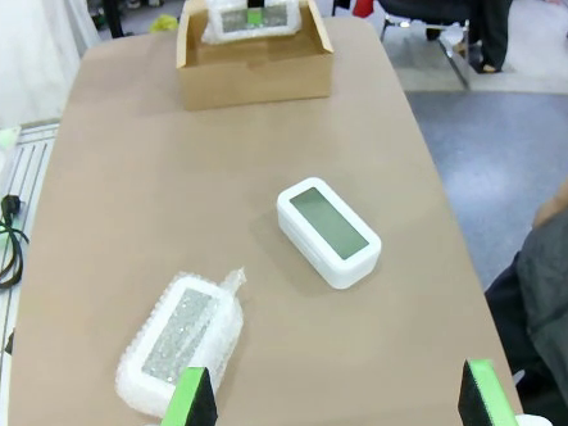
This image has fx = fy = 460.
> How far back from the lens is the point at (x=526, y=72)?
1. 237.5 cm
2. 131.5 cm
1
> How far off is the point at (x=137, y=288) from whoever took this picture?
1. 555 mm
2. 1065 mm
1
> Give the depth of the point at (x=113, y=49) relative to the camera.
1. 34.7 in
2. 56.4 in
1
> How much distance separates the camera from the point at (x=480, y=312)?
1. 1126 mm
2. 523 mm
2
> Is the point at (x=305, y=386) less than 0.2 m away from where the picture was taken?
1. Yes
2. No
2
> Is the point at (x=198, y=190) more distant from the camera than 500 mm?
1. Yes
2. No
1
